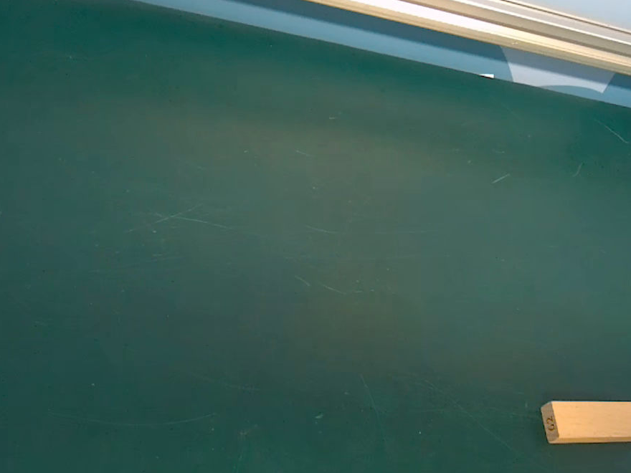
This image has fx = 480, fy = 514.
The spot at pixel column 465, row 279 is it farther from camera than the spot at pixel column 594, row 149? nope
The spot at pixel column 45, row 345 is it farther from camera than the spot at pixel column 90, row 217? nope
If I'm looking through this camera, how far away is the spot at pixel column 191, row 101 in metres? 0.410
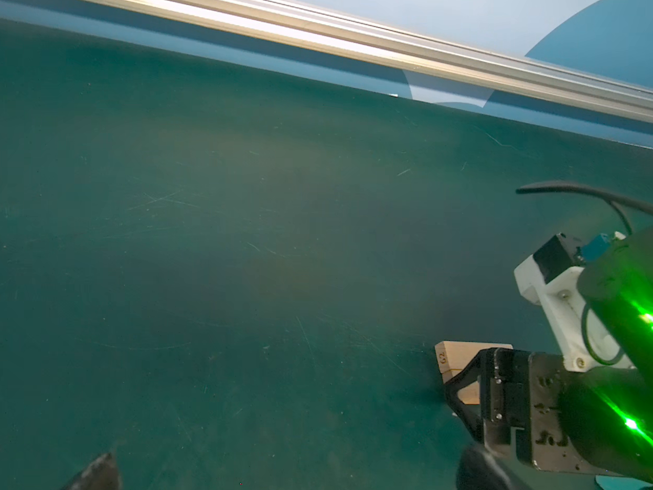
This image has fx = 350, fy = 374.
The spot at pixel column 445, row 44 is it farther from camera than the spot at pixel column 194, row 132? yep
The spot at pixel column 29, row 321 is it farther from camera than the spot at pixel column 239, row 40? nope
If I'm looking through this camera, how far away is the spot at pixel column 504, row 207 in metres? 0.478
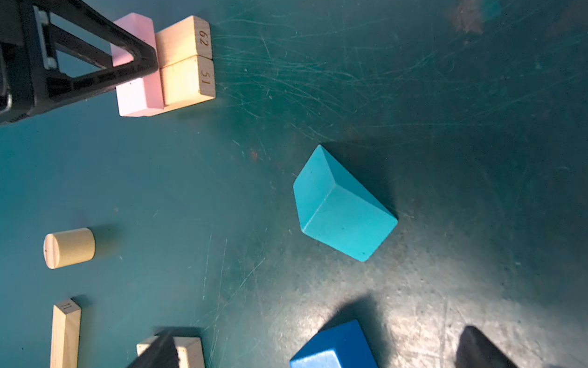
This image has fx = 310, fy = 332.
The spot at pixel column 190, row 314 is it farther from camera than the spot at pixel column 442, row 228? yep
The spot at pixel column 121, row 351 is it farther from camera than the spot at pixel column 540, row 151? yep
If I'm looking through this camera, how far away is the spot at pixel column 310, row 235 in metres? 0.154
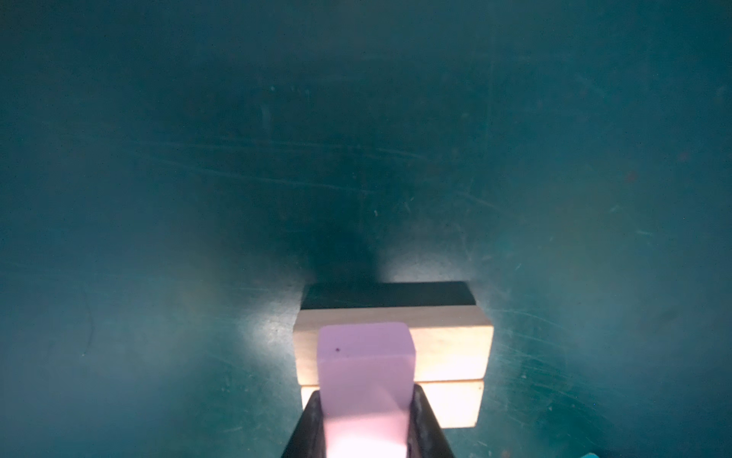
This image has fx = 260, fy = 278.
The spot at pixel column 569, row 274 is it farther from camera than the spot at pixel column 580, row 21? yep
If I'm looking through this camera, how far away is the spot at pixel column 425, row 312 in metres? 0.103
